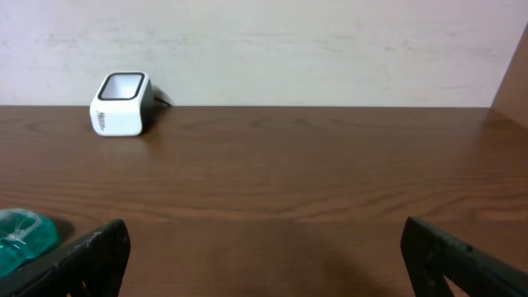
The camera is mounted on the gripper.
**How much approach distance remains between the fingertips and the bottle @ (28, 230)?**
0.126 m along the approach axis.

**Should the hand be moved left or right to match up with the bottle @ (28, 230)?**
From what I can see, left.

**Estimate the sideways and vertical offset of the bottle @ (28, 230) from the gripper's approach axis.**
Shift 0.226 m to the left and 0.108 m down.

